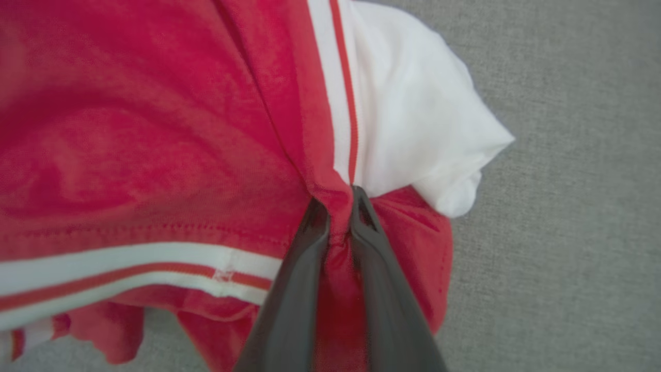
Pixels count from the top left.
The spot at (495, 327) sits 3.9 inches from the camera.
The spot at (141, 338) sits 4.2 inches from the camera.
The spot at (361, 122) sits 4.0 inches from the camera.
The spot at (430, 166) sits 3.8 inches from the camera.
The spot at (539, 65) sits 4.3 inches from the camera.
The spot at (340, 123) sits 3.9 inches from the camera.
